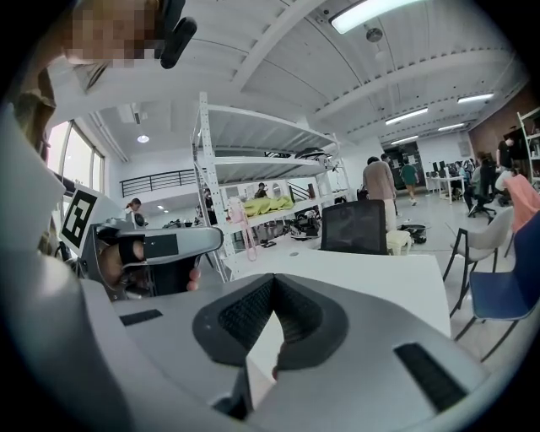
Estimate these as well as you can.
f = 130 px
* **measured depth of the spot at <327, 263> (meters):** 0.57
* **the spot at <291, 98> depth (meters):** 1.90
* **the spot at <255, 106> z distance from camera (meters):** 1.74
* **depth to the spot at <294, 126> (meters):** 1.22
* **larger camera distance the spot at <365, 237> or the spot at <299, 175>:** spot at <299, 175>
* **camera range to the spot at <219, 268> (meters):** 1.19
